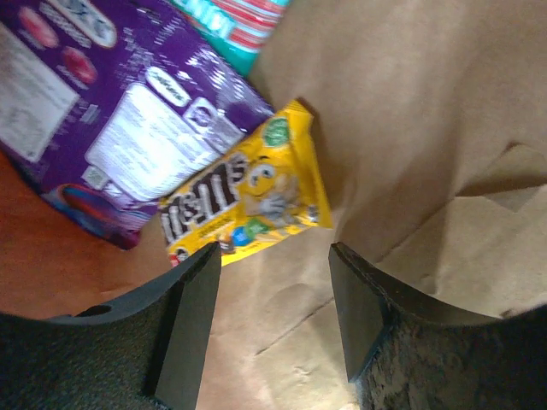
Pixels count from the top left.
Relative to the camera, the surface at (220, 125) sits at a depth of 17.5 centimetres.
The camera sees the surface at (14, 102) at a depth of 18.8 centimetres.
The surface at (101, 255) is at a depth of 23.6 centimetres.
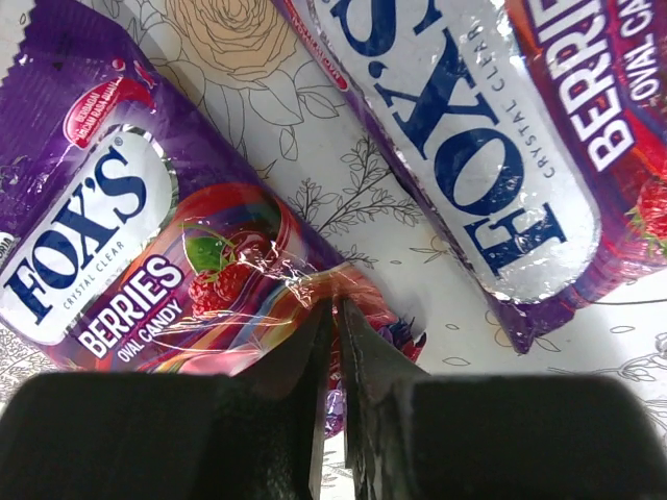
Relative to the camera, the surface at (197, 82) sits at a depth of 12.3 centimetres.
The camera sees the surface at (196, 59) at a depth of 12.0 centimetres.
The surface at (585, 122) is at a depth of 8.7 centimetres.
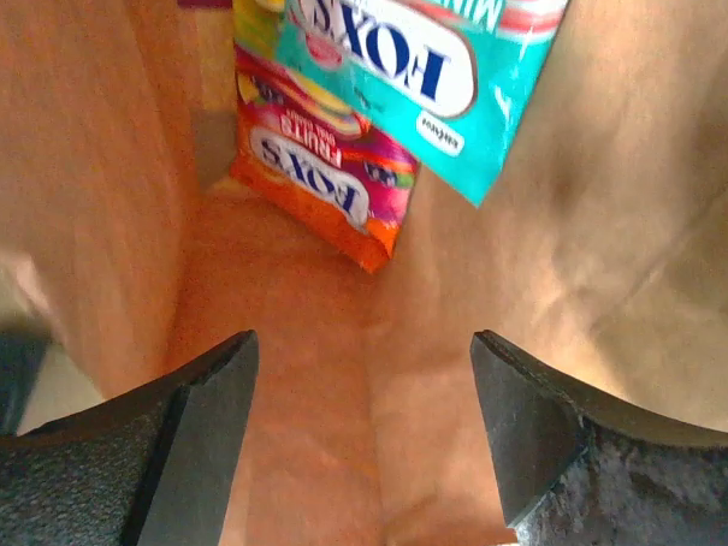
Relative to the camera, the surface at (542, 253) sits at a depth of 17.3 centimetres.
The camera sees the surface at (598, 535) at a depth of 7.0 centimetres.
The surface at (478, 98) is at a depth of 17.4 centimetres.
